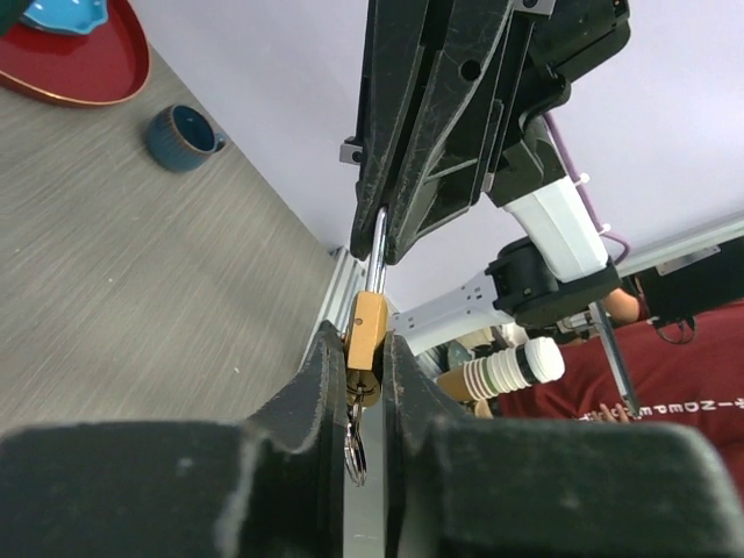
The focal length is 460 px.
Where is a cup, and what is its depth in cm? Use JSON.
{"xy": [181, 140], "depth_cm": 60.2}
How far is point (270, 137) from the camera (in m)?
0.830
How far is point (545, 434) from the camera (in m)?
0.034
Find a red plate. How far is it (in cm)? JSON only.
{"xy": [99, 69], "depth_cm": 60.2}
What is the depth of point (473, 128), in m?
0.202
